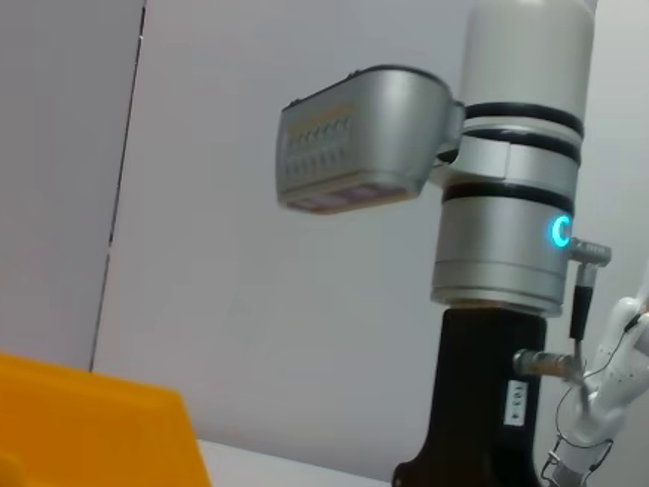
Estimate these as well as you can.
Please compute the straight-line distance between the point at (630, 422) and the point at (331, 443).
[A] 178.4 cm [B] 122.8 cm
[A]
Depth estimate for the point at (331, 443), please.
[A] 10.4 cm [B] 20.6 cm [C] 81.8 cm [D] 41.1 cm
[C]
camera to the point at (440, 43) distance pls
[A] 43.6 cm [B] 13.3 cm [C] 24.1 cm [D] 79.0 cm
[D]
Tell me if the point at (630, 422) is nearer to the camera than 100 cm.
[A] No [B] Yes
[A]
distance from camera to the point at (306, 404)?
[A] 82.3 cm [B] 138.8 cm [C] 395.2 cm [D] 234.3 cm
[A]
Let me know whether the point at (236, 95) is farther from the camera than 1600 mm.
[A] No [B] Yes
[A]
